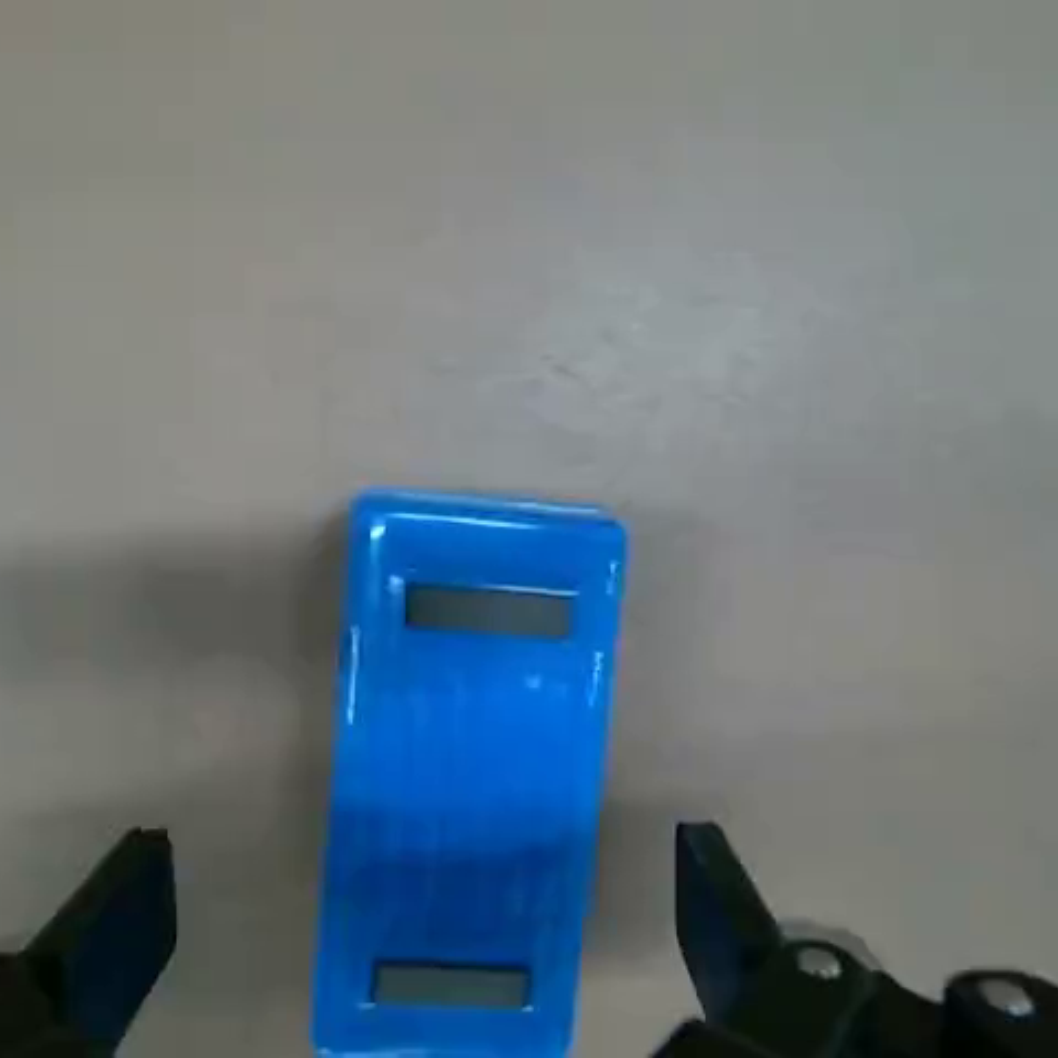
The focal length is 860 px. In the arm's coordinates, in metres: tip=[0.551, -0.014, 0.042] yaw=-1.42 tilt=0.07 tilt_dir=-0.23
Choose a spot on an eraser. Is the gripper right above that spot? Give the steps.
Eraser: pixel (477, 761)
Spot straight below the gripper: (432, 825)
Offset right in the picture: about 0.009 m
Offset up in the picture: about 0.012 m
Picture right, in the arm's axes = (cos(yaw), sin(yaw)) = (cos(-1.42), sin(-1.42)) = (0.150, -0.989)
Picture up, in the arm's axes = (-sin(yaw), cos(yaw)) = (0.989, 0.150)
Move = offset right * picture right + offset up * picture up = 0.009 * (0.150, -0.989) + 0.012 * (0.989, 0.150) = (0.013, -0.007) m
Target = tip + move = (0.551, -0.014) + (0.013, -0.007) = (0.564, -0.021) m
Length of the move = sqrt(0.013^2 + (-0.007)^2) = 0.015 m
Lined up (within 0.02 m)? 0.015 < 0.02, so yes
